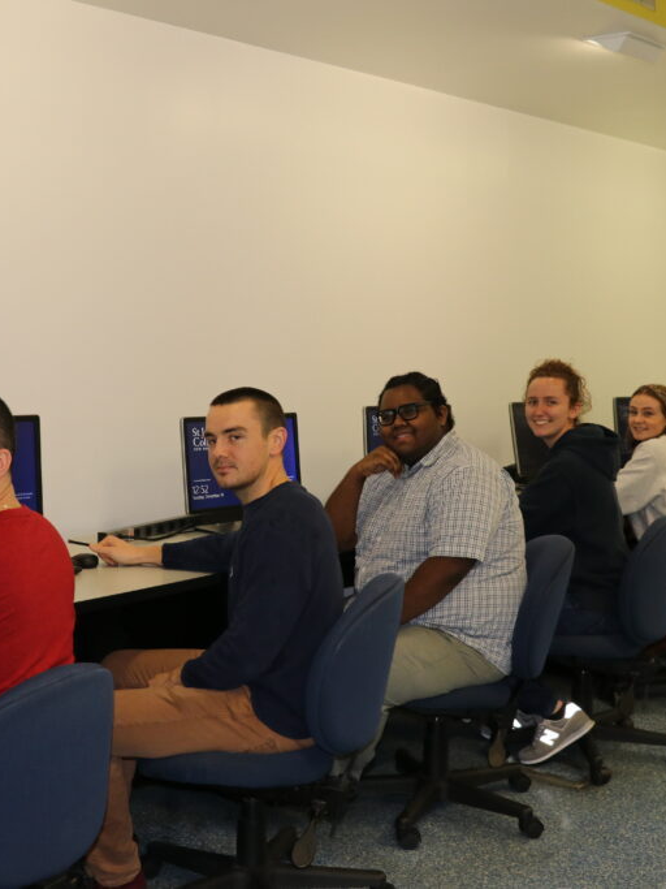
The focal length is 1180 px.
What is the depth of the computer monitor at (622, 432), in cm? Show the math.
Edges: (621, 396), (625, 464)
True span ≈ 37.4 cm
Span in pixels = √((625 - 621)² + (464 - 396)²) = 68 px
Depth = focal length · true span / span in pixels = 1180 · 37.4 / 68 = 649.0 cm
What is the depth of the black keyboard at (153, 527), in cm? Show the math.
Edges: (98, 541), (198, 520)
True span ≈ 35.2 cm
Span in pixels = √((198 - 98)² + (541 - 520)²) = 102 px
Depth = focal length · true span / span in pixels = 1180 · 35.2 / 102 = 407.2 cm
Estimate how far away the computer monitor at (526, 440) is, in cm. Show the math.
Edges: (520, 401), (526, 482)
True span ≈ 38.6 cm
Span in pixels = √((526 - 520)² + (482 - 401)²) = 81 px
Depth = focal length · true span / span in pixels = 1180 · 38.6 / 81 = 562.3 cm
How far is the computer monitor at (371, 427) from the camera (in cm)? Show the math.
Edges: (368, 405), (370, 452)
True span ≈ 19.2 cm
Span in pixels = √((370 - 368)² + (452 - 405)²) = 47 px
Depth = focal length · true span / span in pixels = 1180 · 19.2 / 47 = 482.0 cm
